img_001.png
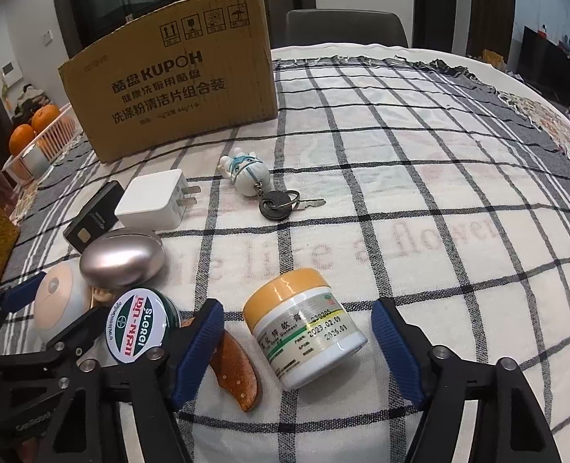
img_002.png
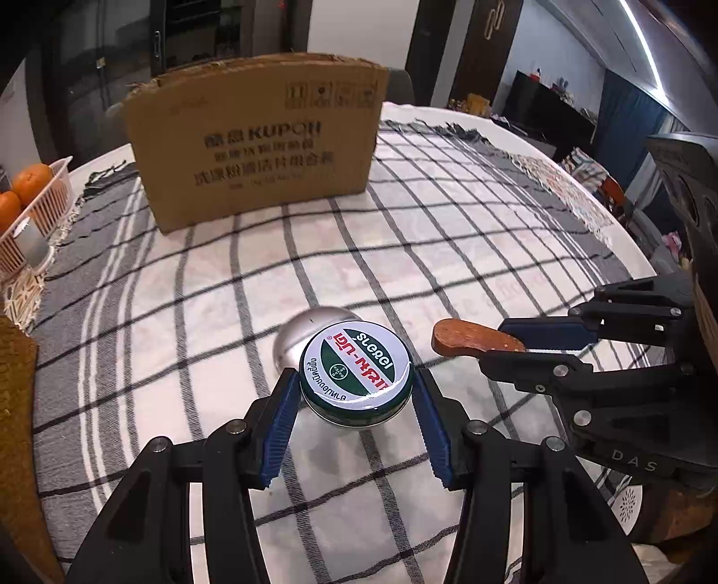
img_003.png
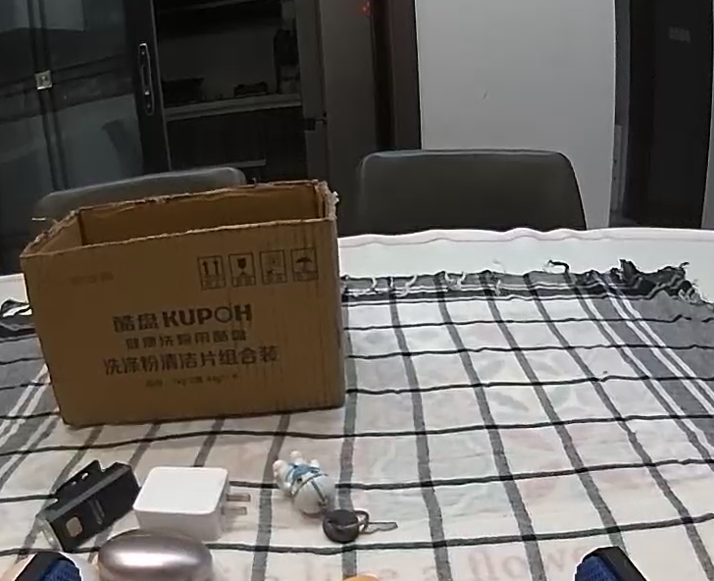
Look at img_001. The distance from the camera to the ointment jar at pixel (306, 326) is 8 centimetres.
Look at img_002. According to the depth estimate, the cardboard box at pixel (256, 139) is 19 centimetres from the camera.
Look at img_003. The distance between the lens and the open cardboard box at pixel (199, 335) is 42 centimetres.
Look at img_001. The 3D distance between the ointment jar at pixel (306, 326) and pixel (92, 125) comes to 32 centimetres.
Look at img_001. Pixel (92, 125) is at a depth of 22 centimetres.
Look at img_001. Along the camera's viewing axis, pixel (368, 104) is 26 centimetres out.
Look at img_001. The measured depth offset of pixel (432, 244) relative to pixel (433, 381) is 8 centimetres.
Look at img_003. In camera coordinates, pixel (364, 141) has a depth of 186 centimetres.
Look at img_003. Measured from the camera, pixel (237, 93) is 364 centimetres away.
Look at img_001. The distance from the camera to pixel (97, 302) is 13 centimetres.
